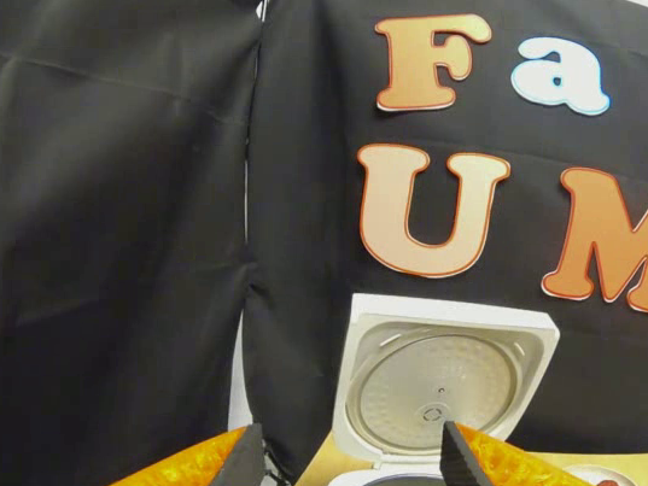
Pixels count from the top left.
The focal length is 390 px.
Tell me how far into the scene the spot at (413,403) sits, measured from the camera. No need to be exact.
39 centimeters.

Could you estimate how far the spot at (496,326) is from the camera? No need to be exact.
34 centimeters.

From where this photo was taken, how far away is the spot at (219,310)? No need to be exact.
88 centimeters.

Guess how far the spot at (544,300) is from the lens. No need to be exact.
71 centimeters.

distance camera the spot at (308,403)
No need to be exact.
100 centimeters.

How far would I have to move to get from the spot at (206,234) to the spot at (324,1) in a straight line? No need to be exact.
81 centimeters.

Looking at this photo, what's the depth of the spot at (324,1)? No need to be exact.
90 centimeters.

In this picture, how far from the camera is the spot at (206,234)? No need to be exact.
83 centimeters.

